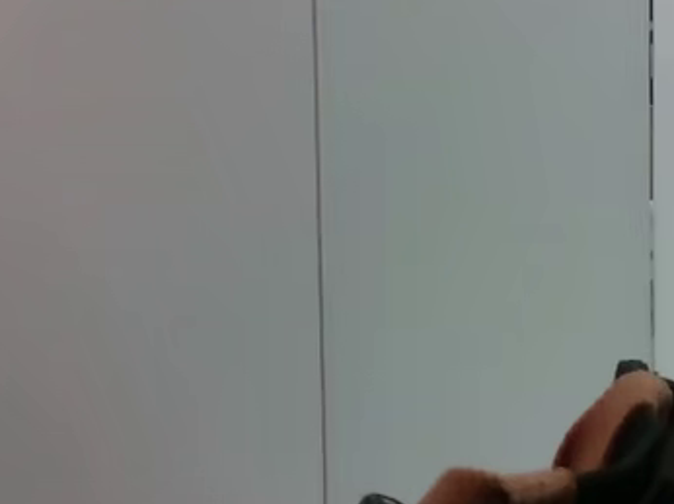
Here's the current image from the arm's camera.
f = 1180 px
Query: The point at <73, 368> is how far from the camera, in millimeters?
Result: About 493 mm
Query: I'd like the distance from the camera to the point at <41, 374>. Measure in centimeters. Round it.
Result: About 48 cm
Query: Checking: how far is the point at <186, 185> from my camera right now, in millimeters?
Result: About 541 mm
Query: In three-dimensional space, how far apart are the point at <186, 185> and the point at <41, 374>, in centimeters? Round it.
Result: About 11 cm
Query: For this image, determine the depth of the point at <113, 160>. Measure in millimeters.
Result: About 508 mm
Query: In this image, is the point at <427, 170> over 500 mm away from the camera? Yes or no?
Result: Yes
